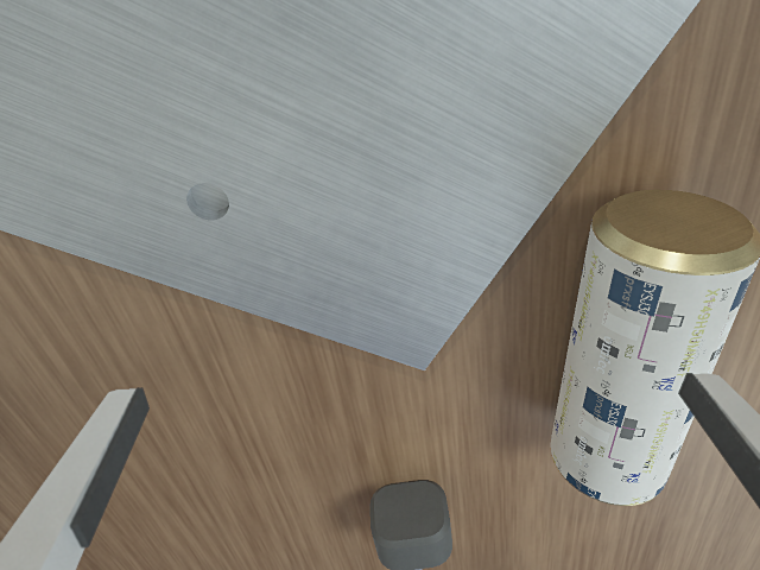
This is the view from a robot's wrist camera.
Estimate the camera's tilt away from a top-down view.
36 deg
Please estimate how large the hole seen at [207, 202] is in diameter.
14 mm
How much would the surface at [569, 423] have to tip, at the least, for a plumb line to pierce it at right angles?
77 deg
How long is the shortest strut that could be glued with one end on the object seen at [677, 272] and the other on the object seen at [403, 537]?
66 mm
